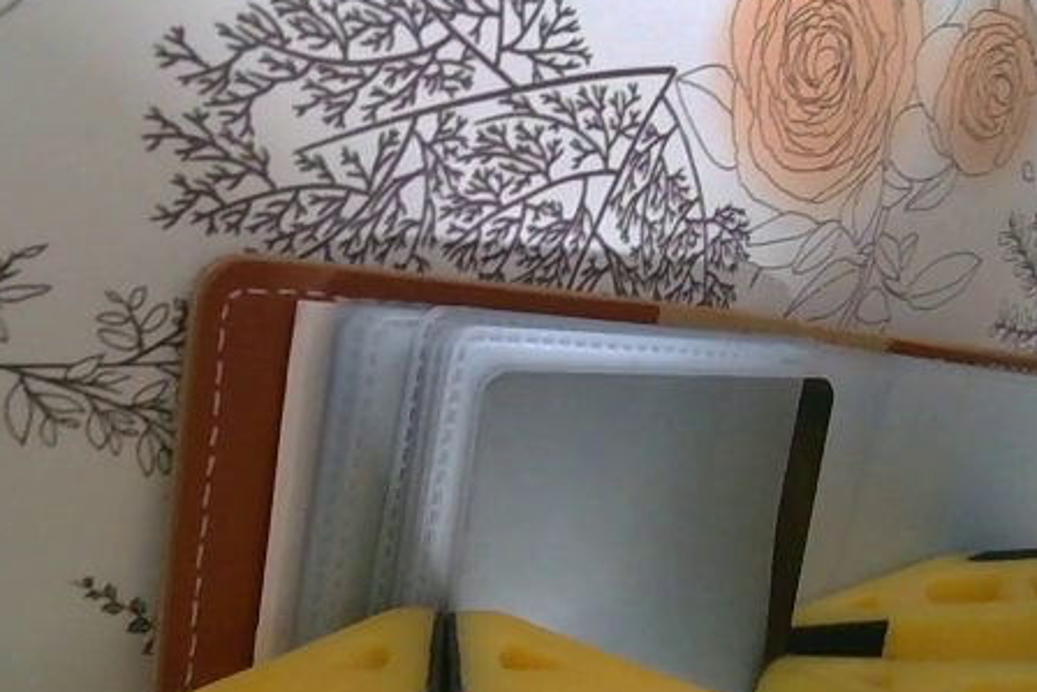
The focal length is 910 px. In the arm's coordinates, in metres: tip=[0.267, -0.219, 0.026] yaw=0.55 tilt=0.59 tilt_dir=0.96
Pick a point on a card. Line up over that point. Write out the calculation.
Card: at (640, 505)
Where the gripper would land: (383, 596)
Gap right in the image ≈ 0.027 m
Gap up in the image ≈ 0.009 m
Image right, in the arm's axes = (cos(yaw), sin(yaw)) = (cos(0.55), sin(0.55)) = (0.853, 0.523)
Image up, in the arm's axes = (-sin(yaw), cos(yaw)) = (-0.523, 0.853)
Move = gap right × image right + gap up × image up = 0.027 × (0.853, 0.523) + 0.009 × (-0.523, 0.853) = (0.018, 0.022) m
Target = tip + move = (0.267, -0.219) + (0.018, 0.022) = (0.285, -0.197) m
Distance to move = √(0.018² + 0.022²) = 0.028 m
Lined up before the move (within 0.02 m)? 0.028 ≥ 0.02, so no
